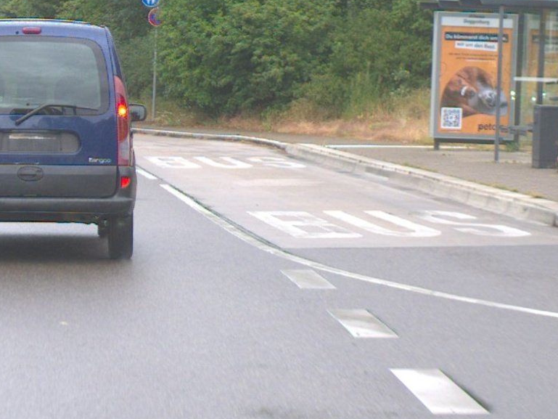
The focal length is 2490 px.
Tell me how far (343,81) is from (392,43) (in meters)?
1.31

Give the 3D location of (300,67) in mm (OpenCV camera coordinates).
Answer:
(448, -2994, 52867)

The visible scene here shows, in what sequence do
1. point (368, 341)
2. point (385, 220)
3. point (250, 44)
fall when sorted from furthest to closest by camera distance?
point (250, 44) → point (385, 220) → point (368, 341)

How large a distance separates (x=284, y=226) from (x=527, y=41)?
57.7 ft

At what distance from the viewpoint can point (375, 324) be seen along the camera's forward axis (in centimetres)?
1444

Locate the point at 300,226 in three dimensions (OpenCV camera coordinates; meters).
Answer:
(0.20, 0.16, 23.04)

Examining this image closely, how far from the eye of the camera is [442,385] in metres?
11.8

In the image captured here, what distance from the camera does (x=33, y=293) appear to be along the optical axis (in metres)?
16.1

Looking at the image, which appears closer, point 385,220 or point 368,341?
point 368,341

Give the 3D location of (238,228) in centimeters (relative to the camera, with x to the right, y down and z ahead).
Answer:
(-37, 17, 2258)

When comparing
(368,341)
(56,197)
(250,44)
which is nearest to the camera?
(368,341)

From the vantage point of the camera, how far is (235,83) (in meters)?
55.4

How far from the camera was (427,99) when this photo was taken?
166ft

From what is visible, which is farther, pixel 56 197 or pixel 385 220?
pixel 385 220

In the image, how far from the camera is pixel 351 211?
25.3 meters

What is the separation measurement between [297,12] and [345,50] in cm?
133

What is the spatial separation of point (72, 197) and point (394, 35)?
34.4 metres

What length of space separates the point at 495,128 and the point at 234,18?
627 inches

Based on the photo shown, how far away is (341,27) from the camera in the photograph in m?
53.9

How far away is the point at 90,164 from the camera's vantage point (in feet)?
59.2

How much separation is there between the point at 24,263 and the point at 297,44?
35.8 metres

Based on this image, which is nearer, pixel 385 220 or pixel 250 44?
pixel 385 220

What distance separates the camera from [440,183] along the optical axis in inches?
1209
